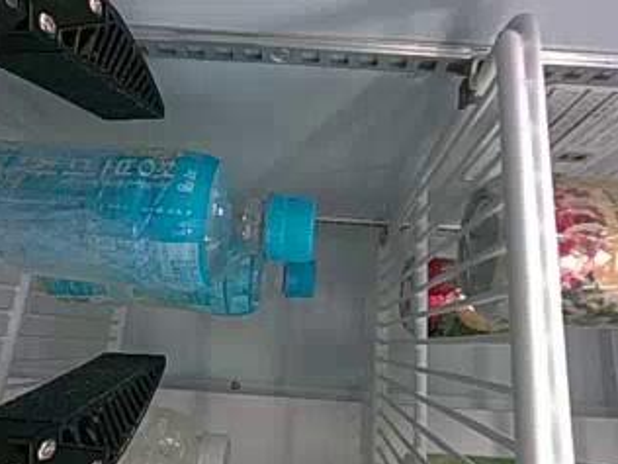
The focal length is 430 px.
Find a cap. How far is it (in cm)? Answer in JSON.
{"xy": [290, 210], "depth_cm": 19.0}
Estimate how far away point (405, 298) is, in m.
0.32
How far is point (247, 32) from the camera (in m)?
0.20
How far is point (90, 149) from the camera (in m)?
0.19
